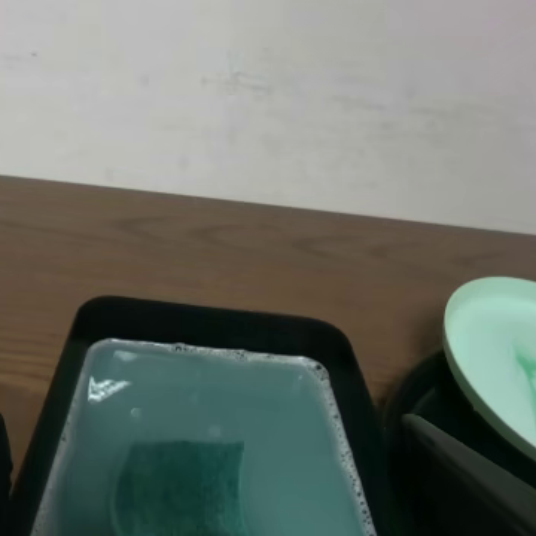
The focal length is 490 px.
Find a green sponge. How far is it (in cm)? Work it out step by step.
Pixel: (177, 481)
Edge pixels: (115, 488), (238, 488)
Size in the image = 238 - 115 = 123 px
Actual size ≈ 6.7 cm
Depth = focal length · actual size / size in the image = 490 · 6.7 / 123 = 26.7 cm
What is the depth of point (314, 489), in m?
0.27
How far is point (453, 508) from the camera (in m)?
0.07
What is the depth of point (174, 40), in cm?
52.7
